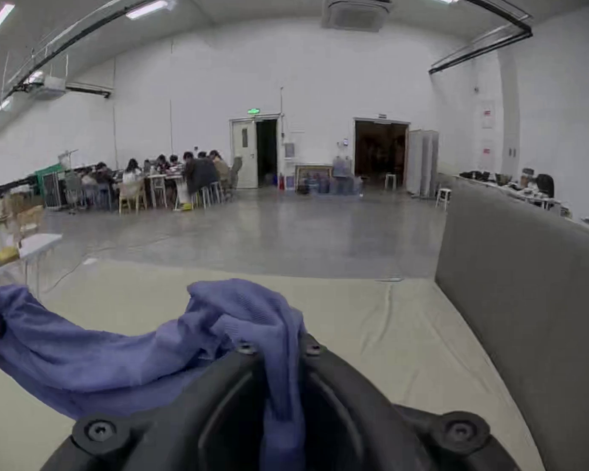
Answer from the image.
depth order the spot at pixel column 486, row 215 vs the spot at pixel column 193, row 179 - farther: spot at pixel column 193, row 179
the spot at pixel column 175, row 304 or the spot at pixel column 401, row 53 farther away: spot at pixel column 401, row 53
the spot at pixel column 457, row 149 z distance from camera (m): 6.17
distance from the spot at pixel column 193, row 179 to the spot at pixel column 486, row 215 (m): 4.67
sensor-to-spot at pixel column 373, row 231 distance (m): 3.55
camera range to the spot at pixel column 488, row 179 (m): 4.08
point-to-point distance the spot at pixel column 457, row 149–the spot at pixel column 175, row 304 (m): 8.25
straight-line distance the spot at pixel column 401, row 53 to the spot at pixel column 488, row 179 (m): 4.43
